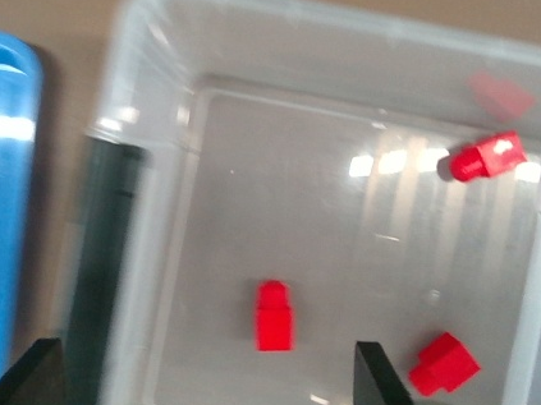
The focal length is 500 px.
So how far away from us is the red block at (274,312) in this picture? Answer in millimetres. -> approx. 426mm
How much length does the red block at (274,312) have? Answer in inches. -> approx. 2.4in
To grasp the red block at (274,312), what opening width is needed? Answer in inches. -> approx. 1.3in
